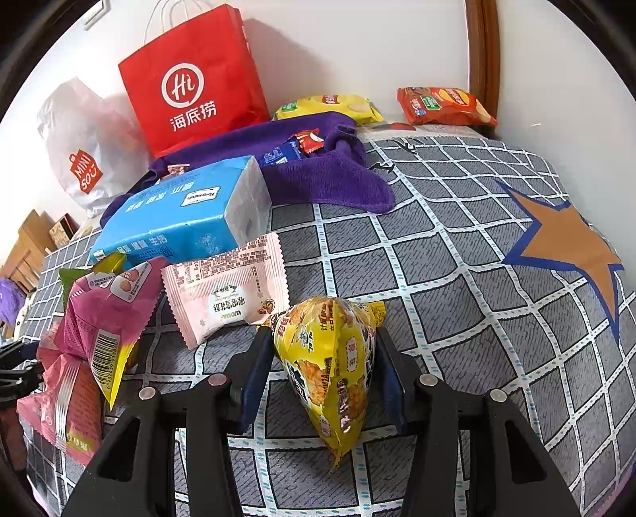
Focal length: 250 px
Prompt: What distance separates the spot at 270,372 from the camera?
A) 20.3cm
B) 11.6cm
Response: B) 11.6cm

Prompt: Based on this photo, what's the distance between the spot at 270,372 and the spot at 442,129?
A) 44.0cm
B) 26.7cm
Response: A) 44.0cm

Prompt: depth of the spot at 199,115 relative to the spot at 488,163, how much more
A) 19.4cm
B) 92.2cm
C) 8.9cm
D) 42.3cm
Response: C) 8.9cm

Prompt: Depth to the spot at 441,289, please.
A) 20.2cm
B) 5.6cm
C) 13.2cm
D) 8.6cm
Response: C) 13.2cm

Prompt: Camera-to-spot at 301,227 range?
A) 19.0cm
B) 31.3cm
Response: A) 19.0cm

